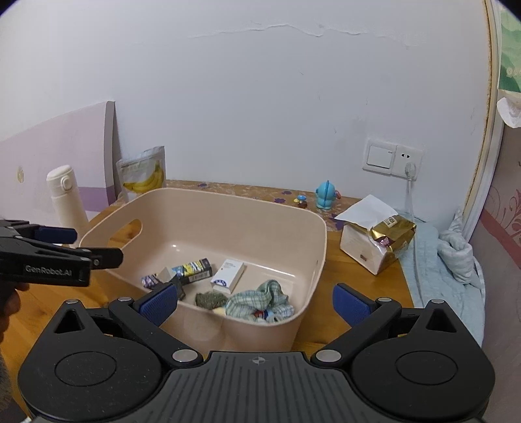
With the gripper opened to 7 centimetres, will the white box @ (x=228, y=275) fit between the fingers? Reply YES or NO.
YES

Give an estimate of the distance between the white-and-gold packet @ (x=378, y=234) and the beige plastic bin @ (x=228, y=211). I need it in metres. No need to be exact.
0.26 metres

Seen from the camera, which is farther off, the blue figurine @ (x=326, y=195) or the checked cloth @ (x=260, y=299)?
the blue figurine

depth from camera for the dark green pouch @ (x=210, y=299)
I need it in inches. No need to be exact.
12 inches

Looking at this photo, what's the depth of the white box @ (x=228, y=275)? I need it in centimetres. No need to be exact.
37 centimetres

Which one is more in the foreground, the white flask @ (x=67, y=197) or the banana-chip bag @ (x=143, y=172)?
the white flask

